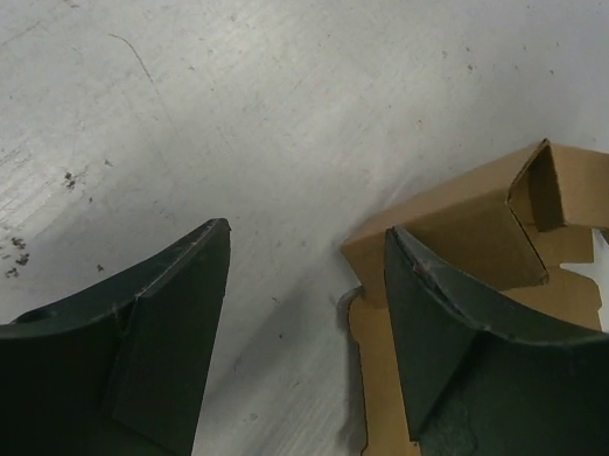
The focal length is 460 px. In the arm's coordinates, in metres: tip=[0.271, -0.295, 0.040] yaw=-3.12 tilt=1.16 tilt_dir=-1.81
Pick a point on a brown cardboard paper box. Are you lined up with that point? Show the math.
Brown cardboard paper box: pixel (516, 217)
Where the gripper would land if lowered vertically: (274, 239)
Gap right in the picture: about 0.033 m
Gap up in the picture: about 0.001 m
Picture right, in the arm's axes = (cos(yaw), sin(yaw)) = (cos(-3.12), sin(-3.12)) = (-1.000, -0.022)
Picture up, in the arm's axes = (-sin(yaw), cos(yaw)) = (0.022, -1.000)
Move = gap right * picture right + gap up * picture up = 0.033 * (-1.000, -0.022) + 0.001 * (0.022, -1.000) = (-0.033, -0.002) m
New position = tip + move = (0.271, -0.295) + (-0.033, -0.002) = (0.238, -0.297) m
Distance to move = sqrt((-0.033)^2 + (-0.002)^2) = 0.033 m
Lined up (within 0.02 m)? 0.033 >= 0.02, so no
